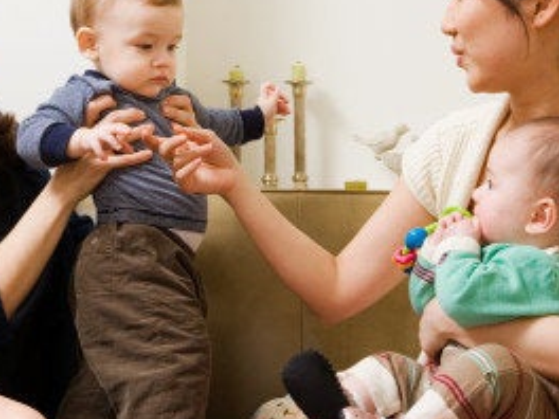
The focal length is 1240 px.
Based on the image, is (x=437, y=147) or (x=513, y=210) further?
(x=437, y=147)

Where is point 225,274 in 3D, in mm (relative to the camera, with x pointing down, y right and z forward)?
(122, -102, 2348)

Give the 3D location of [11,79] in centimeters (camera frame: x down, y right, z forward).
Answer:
(-28, -58, 271)

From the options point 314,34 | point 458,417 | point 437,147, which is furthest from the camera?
point 314,34

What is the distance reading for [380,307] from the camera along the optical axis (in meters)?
2.37

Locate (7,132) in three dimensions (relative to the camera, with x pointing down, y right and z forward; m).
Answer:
(-0.13, -0.47, 2.17)

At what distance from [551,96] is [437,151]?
0.69 ft

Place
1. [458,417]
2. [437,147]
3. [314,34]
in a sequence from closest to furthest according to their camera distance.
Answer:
[458,417], [437,147], [314,34]

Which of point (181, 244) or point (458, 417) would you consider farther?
point (181, 244)

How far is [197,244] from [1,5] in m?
0.90

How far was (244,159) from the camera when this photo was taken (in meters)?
3.13

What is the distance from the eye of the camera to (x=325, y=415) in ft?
5.08

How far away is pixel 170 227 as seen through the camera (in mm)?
2073

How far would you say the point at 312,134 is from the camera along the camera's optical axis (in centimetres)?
317

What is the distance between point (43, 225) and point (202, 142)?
0.90 ft

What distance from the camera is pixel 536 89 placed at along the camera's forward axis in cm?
175

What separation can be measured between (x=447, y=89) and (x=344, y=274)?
124cm

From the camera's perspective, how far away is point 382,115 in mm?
3130

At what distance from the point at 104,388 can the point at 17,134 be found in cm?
43

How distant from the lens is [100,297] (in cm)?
201

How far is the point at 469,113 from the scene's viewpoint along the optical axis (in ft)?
6.25

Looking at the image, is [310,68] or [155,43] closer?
[155,43]

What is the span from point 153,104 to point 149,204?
0.17 metres
